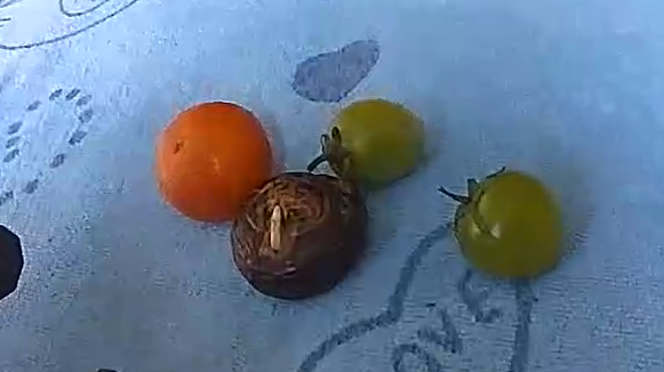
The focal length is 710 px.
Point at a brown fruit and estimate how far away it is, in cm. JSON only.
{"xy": [298, 233], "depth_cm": 19.3}
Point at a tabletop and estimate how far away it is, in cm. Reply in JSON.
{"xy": [645, 145], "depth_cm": 22.2}
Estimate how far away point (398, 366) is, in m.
0.183
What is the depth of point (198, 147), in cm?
21.0
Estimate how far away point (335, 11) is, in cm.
30.0
